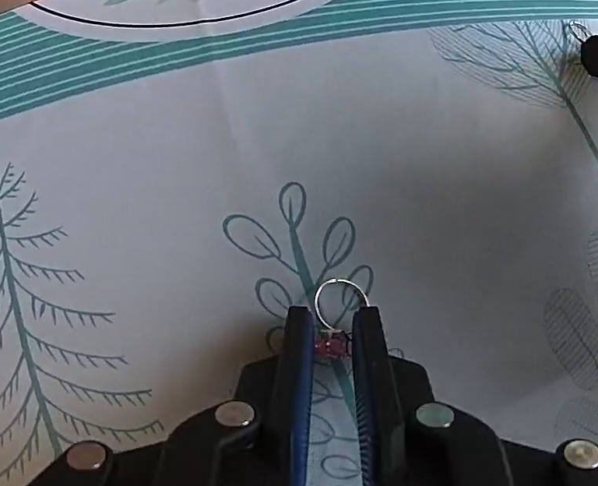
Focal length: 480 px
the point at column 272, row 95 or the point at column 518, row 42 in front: The point at column 272, row 95.
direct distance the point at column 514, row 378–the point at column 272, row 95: 12.1 centimeters.
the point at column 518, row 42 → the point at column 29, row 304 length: 20.7 centimeters.
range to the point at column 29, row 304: 12.3 centimeters.
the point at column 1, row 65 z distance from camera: 13.9 centimeters.
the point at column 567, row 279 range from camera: 15.0 centimeters.
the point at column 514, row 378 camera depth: 13.8 centimeters.
